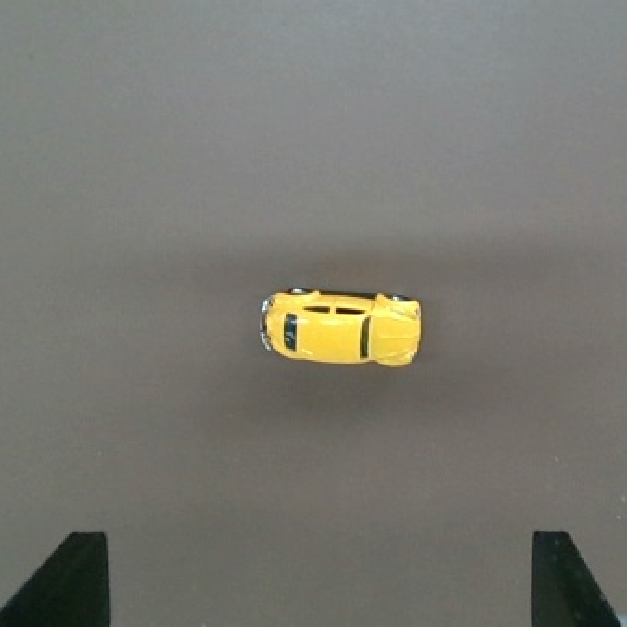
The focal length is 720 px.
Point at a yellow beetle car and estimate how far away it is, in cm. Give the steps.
Pixel: (318, 327)
Edge pixels: (262, 322), (419, 332)
Size in pixels = sqrt((419 - 262)**2 + (332 - 322)**2) = 157 px
Real size ~ 10.7 cm
Distance from the camera = focal length * real size / size in pixels = 720 * 10.7 / 157 = 49.1 cm
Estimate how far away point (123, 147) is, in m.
0.48
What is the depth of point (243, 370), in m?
0.52
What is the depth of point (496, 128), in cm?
47.5
